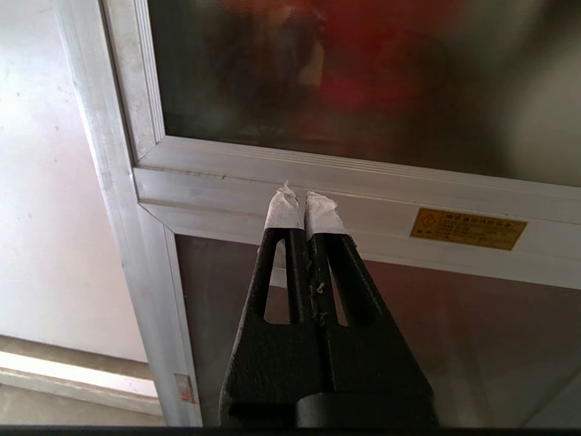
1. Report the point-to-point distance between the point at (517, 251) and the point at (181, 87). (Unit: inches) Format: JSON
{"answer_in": 12.9}
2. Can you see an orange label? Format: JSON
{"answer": true}
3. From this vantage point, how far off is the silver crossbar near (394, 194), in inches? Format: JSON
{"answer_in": 13.7}
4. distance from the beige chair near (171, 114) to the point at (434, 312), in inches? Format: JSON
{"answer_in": null}
